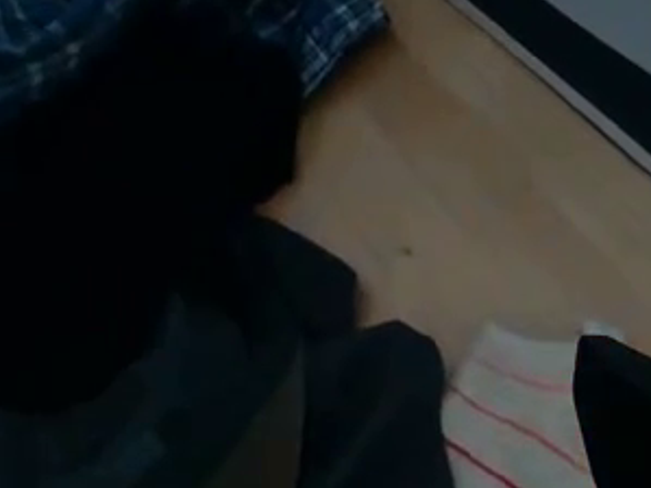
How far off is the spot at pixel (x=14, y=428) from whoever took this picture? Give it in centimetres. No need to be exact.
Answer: 26
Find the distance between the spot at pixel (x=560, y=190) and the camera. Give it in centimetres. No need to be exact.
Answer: 33
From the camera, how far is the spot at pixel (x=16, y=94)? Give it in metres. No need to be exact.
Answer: 0.30
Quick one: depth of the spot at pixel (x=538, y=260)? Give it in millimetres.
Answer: 320
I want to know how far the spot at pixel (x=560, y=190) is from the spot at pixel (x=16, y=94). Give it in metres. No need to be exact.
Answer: 0.25
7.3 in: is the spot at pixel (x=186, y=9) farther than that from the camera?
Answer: yep
